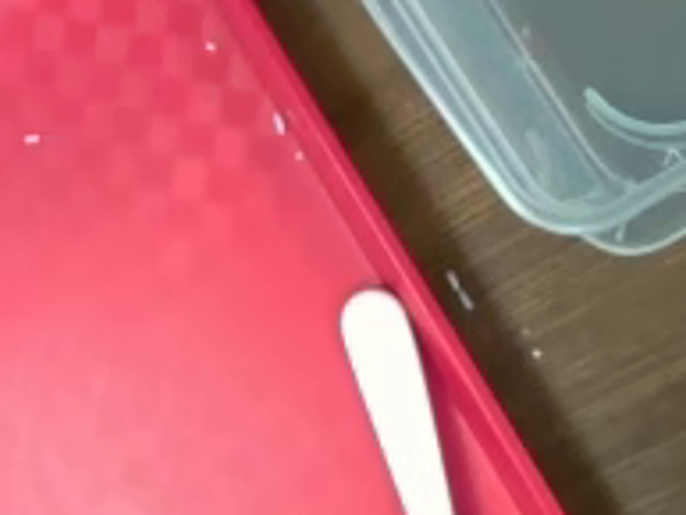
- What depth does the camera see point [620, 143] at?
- 34.1cm.
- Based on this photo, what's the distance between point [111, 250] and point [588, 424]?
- 17.0cm.
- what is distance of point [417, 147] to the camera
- 36.6cm.
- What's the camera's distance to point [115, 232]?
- 40.2cm.
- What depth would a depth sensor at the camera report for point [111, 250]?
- 40.3cm.
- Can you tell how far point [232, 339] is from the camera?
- 38.7cm.
